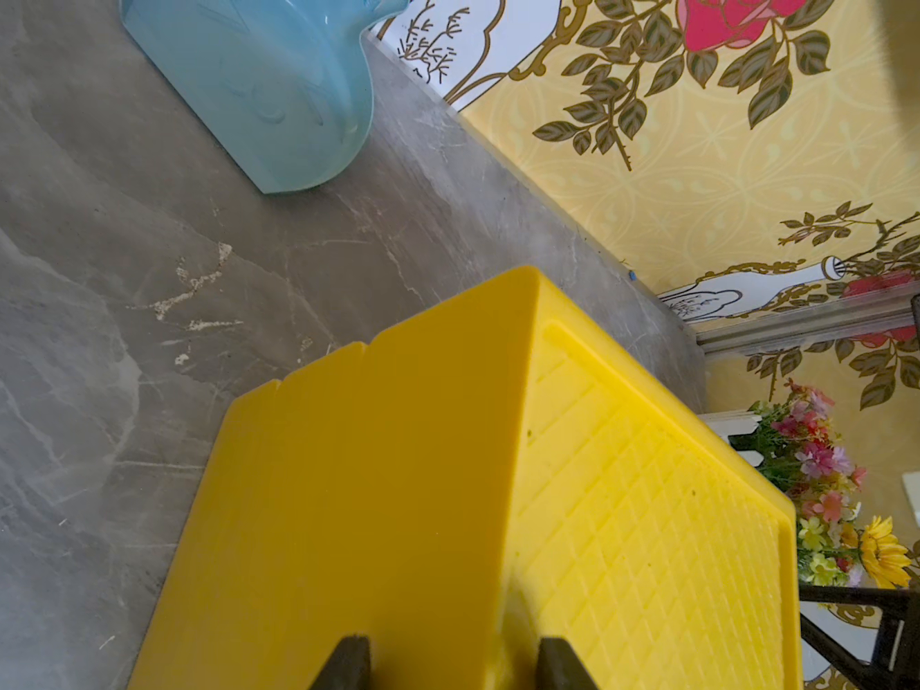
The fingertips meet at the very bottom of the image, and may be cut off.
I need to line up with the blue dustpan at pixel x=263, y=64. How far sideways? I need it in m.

Best guess: 0.117 metres to the left.

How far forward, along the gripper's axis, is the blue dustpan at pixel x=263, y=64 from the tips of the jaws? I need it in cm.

Estimated 29.9 centimetres.

